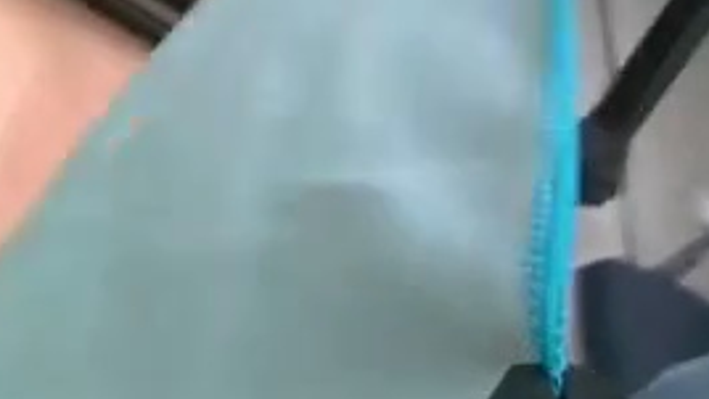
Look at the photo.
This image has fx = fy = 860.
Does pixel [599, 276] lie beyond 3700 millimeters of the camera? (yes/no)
No.
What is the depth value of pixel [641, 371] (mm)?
Approx. 1486 millimeters.
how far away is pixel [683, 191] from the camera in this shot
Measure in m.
Approx. 3.213 meters.
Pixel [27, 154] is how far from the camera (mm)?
Approx. 611 millimeters.
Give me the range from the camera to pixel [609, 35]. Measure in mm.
Approx. 3561 millimeters.
